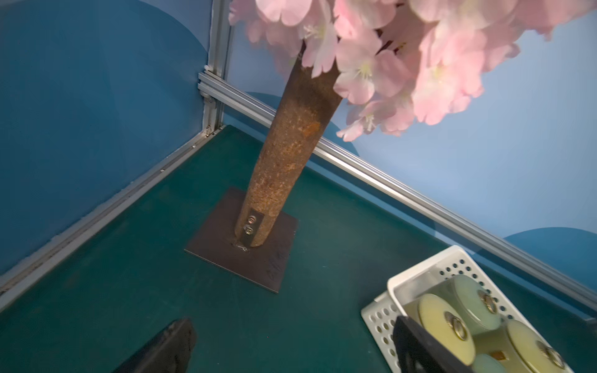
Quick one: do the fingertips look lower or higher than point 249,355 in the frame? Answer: higher
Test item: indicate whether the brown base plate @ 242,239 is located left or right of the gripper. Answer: left
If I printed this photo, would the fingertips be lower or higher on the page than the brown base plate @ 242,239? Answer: lower
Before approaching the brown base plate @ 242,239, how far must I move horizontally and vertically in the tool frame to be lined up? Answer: left 7.5 cm, down 9.1 cm
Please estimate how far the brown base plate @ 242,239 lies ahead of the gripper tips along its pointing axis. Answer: 18.3 cm
